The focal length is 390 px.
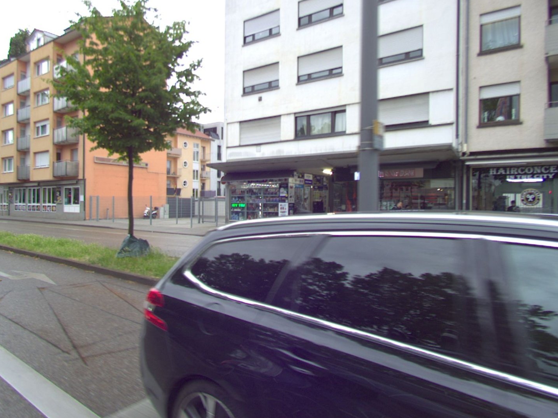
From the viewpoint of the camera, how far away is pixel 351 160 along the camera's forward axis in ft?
61.4

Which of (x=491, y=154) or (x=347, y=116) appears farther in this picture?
(x=347, y=116)

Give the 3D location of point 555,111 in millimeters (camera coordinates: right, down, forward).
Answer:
(9421, -3259, 14258)

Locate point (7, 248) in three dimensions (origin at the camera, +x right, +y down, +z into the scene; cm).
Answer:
(-872, 122, 1179)

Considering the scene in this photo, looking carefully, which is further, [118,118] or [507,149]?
[507,149]

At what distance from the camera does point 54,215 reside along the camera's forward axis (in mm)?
35677

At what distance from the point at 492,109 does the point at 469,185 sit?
6.37m

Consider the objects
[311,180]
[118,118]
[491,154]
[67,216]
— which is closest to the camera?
[118,118]

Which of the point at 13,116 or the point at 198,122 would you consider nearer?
the point at 198,122

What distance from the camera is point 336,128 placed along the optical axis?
20.2 m

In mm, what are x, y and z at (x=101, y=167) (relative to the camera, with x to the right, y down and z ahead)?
(-16099, -3645, 34043)

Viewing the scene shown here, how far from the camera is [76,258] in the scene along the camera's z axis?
943cm

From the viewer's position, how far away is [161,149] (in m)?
9.85

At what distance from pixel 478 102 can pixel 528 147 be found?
8.19ft

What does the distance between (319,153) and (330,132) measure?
1.18 m

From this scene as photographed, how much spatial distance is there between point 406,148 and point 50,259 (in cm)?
1345

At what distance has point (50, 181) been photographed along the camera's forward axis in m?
35.7

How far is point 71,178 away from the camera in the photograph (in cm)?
3373

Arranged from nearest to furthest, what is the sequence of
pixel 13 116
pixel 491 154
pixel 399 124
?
1. pixel 491 154
2. pixel 399 124
3. pixel 13 116

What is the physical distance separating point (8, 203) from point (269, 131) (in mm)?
35721

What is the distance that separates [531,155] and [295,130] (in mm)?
10485

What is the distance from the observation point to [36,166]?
35877 mm

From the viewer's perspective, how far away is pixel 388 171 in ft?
60.7
